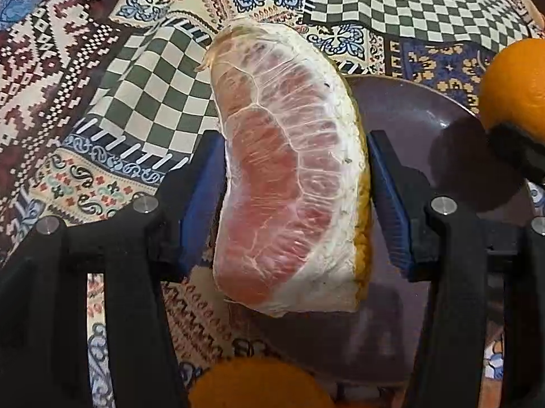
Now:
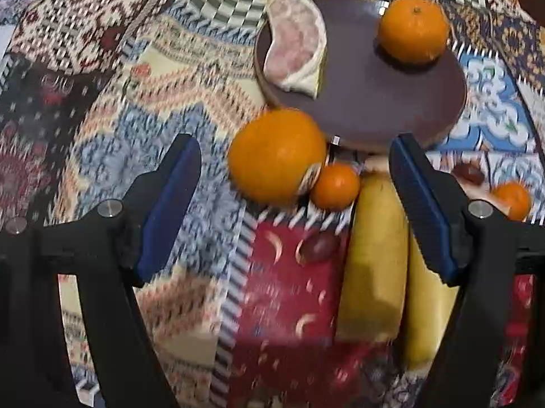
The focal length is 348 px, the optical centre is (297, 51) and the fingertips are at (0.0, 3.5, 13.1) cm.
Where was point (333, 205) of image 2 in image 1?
out of view
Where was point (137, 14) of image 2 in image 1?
[39, 127]
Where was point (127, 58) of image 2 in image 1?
[21, 223]
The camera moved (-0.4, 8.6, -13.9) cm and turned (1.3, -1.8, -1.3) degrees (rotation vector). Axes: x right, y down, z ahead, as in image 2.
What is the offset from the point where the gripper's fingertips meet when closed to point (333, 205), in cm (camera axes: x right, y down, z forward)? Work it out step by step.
In image 1: out of view, so can't triangulate
Depth by eye ≈ 20.2 cm
Right of the camera ≈ 2.3 cm
Down from the camera ≈ 9.7 cm
From the fingertips = (right, down, depth) − fingertips = (2.3, 9.7, 20.2) − (0.0, 3.5, 13.1) = (2.3, 6.2, 7.1) cm
Is that point where the fingertips would close? no
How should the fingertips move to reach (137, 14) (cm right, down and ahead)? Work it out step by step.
In image 1: (39, 127)
Lens distortion: too large to triangulate
Depth by eye ≈ 31.7 cm
Right of the camera ≈ -15.8 cm
Down from the camera ≈ -3.6 cm
From the fingertips = (right, down, depth) − fingertips = (-15.8, -3.6, 31.7) − (0.0, 3.5, 13.1) = (-15.8, -7.1, 18.6) cm
Is that point where the fingertips would close? no
